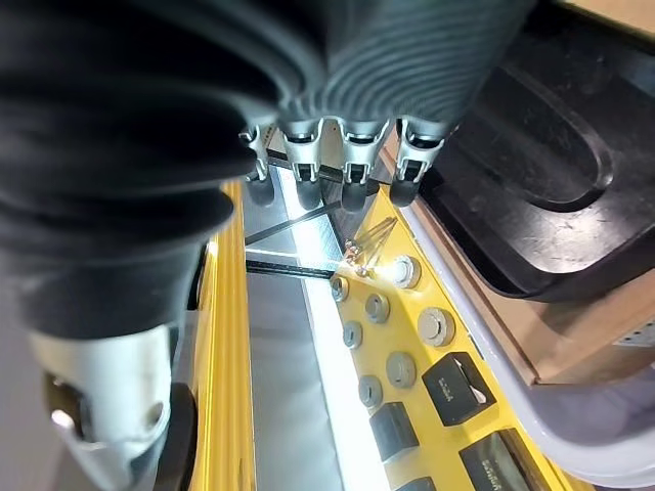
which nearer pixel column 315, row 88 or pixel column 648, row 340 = pixel column 315, row 88
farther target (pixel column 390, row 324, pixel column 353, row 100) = pixel column 390, row 324
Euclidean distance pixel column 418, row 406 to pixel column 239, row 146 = 0.81 m
